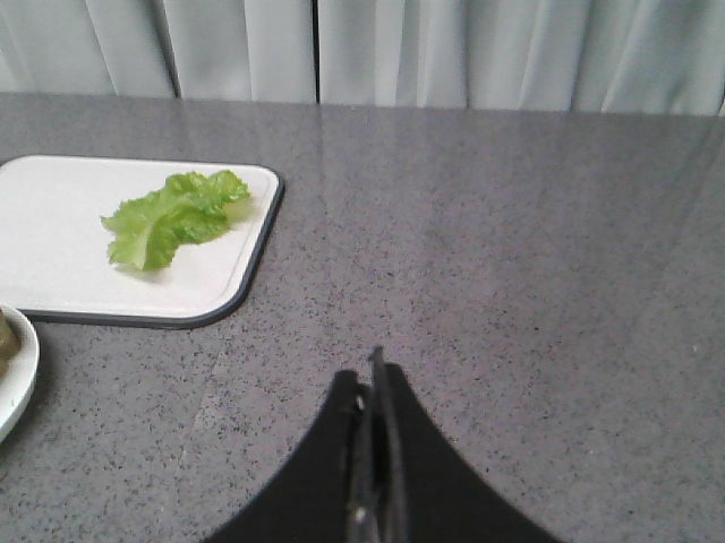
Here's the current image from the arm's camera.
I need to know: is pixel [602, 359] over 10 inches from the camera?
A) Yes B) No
A
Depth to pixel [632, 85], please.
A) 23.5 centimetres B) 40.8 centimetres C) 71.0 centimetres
C
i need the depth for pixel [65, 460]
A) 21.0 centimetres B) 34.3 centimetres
B
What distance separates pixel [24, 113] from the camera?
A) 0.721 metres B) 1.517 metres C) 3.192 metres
A
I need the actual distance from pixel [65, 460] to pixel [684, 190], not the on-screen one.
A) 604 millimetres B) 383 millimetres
A
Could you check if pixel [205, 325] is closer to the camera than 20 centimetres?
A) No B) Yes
A
